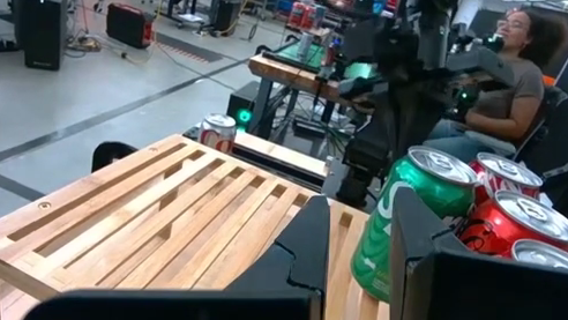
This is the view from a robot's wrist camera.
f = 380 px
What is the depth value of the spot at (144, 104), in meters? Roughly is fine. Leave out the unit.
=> 3.03
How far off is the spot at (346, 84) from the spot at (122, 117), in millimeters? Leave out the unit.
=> 2639
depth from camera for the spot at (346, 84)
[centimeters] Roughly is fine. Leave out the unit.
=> 43
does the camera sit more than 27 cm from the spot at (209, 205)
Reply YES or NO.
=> YES
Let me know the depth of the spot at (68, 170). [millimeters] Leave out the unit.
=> 2052
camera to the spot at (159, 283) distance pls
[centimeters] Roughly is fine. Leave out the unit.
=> 28
